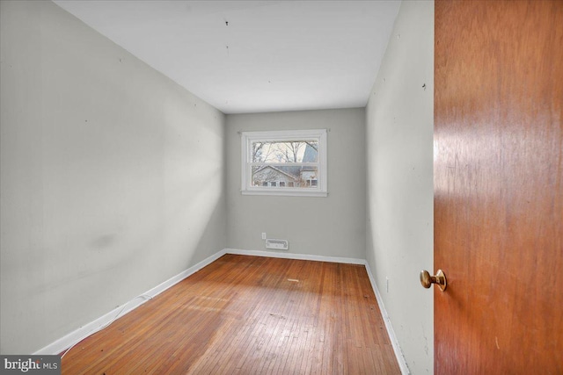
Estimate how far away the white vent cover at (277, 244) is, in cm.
388.1
